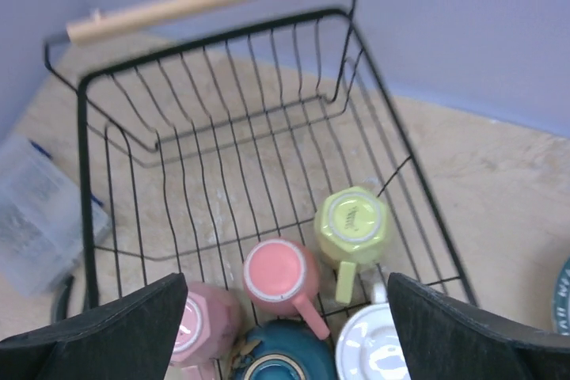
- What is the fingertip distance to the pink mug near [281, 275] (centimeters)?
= 17.2
